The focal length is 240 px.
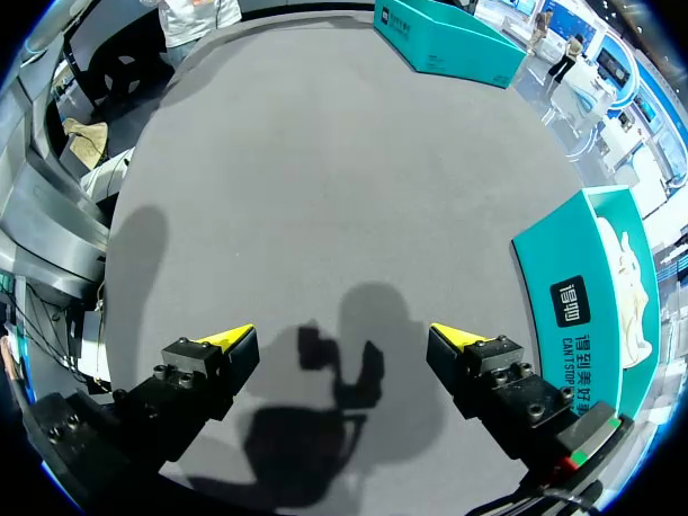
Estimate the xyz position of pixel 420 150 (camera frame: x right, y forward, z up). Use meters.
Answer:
(0.113, 0.313, 0.157)

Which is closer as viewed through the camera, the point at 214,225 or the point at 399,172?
the point at 214,225

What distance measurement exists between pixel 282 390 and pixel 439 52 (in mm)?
641

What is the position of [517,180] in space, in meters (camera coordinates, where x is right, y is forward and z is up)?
(0.295, 0.311, 0.126)

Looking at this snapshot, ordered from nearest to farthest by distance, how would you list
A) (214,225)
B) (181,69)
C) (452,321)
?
(452,321) < (214,225) < (181,69)

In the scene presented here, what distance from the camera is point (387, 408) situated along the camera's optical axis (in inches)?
8.32

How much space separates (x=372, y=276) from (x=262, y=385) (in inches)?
6.54

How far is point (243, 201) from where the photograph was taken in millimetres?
275

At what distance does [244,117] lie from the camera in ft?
1.062

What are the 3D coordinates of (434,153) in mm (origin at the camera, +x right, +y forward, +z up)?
(134, 312, 153)

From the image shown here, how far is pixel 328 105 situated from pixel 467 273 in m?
0.332

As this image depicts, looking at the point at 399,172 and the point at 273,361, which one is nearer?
the point at 273,361

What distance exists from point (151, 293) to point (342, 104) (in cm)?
40.6

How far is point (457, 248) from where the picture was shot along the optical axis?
0.880 ft

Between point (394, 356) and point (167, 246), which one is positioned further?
point (167, 246)

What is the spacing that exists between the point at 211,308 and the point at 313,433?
0.176 meters

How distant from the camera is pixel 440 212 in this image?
11.11 inches

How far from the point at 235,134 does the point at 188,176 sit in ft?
0.324

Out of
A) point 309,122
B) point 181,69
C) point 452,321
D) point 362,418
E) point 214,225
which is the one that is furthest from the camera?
point 181,69

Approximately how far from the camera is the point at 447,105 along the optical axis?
35.8 cm

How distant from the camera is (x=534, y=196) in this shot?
0.304m

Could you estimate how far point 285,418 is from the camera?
203 millimetres

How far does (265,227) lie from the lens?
266 mm
